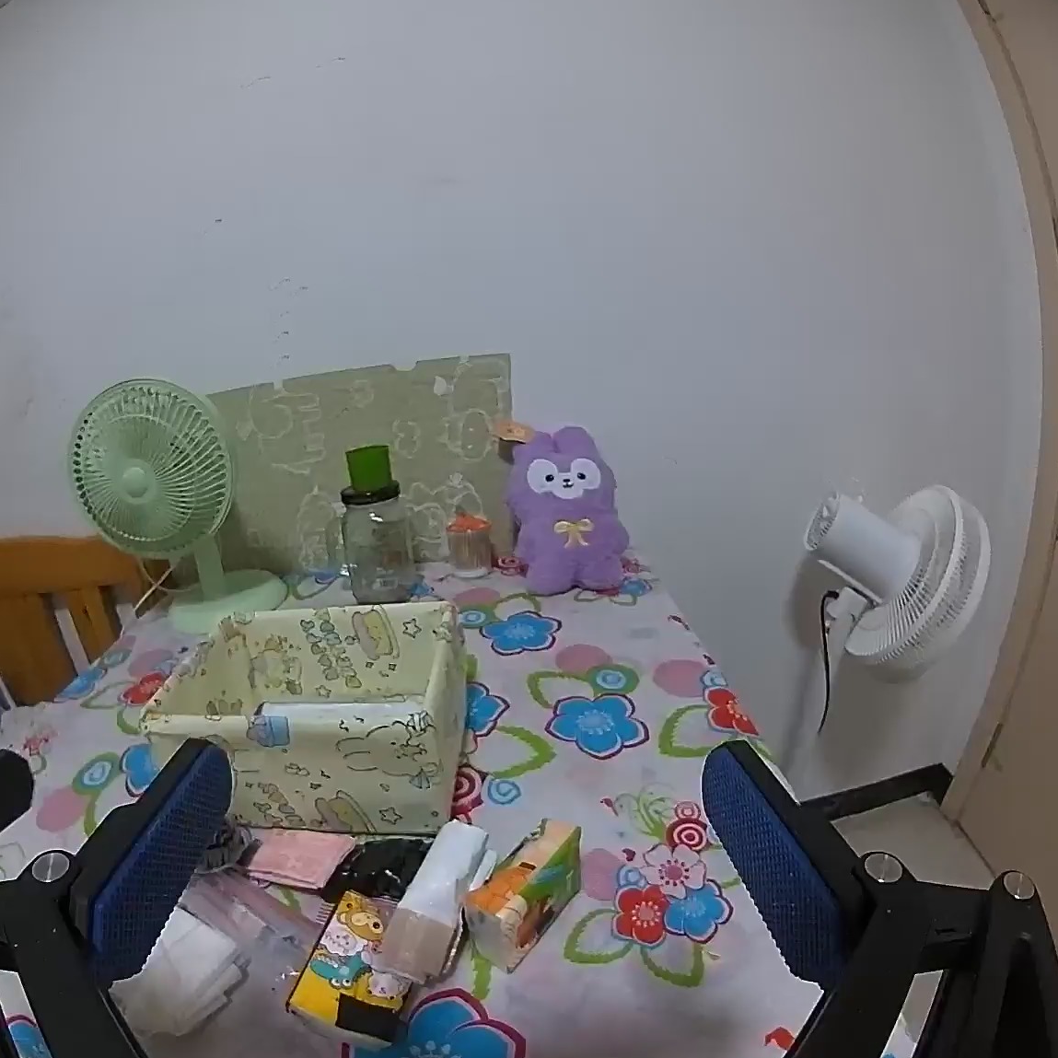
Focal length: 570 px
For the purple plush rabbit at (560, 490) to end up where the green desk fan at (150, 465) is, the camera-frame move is 18.0 inches to the left, 0.6 inches up and 5.2 inches back.
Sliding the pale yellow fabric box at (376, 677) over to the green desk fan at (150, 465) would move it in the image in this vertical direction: up.
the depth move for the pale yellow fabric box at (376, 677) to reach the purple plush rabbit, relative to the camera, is farther
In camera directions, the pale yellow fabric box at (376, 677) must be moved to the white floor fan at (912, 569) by 26.3 inches to the right, 3.8 inches up and 4.9 inches forward.
